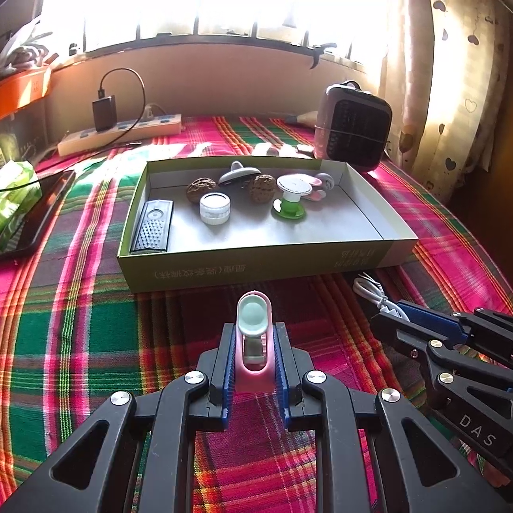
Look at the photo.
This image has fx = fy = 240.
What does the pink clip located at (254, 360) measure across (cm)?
1.7
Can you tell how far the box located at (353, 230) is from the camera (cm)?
23.4
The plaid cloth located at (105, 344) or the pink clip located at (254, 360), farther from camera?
plaid cloth
